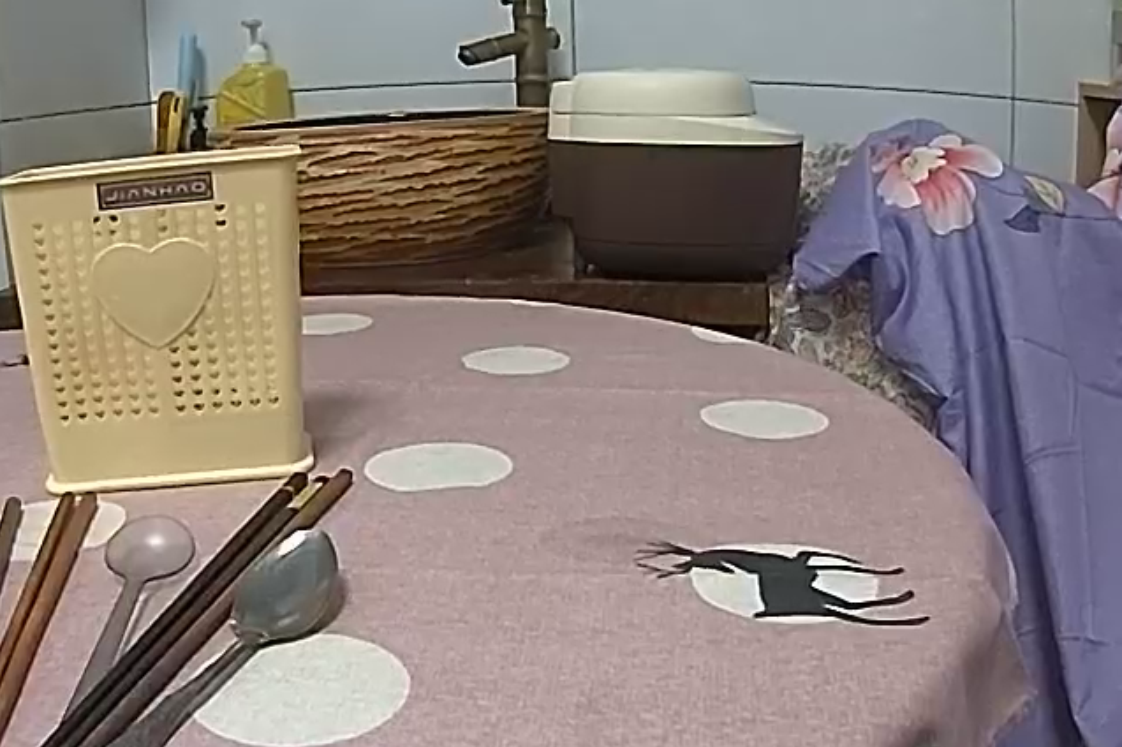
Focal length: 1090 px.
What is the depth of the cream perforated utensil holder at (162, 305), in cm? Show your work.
Physical span ≈ 13.2 cm
Edges: (23, 329), (300, 309)
Span in pixels = √((300 − 23)² + (329 − 309)²) = 278 px
Depth = focal length × physical span / span in pixels = 1090 × 13.2 / 278 = 51.8 cm
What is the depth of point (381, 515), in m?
0.470
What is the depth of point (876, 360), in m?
0.903
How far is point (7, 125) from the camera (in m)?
1.095
